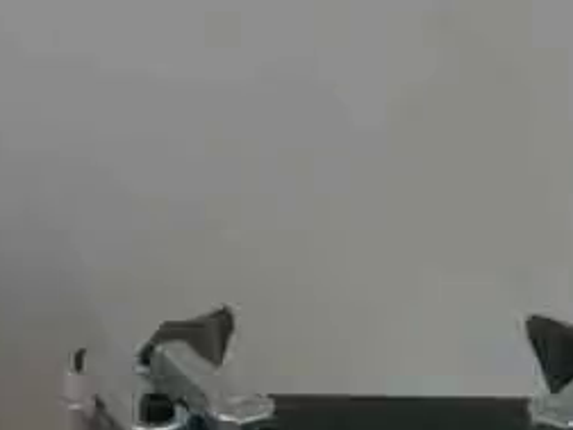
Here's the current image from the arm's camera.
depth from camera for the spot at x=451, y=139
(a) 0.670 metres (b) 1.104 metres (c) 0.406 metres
a
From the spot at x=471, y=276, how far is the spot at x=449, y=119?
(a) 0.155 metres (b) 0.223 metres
a
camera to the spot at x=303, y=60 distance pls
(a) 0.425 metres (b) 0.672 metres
b
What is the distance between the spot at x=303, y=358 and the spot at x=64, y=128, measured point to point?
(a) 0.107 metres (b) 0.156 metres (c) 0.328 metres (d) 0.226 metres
c
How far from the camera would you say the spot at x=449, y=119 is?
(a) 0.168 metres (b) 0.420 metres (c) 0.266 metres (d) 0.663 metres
d
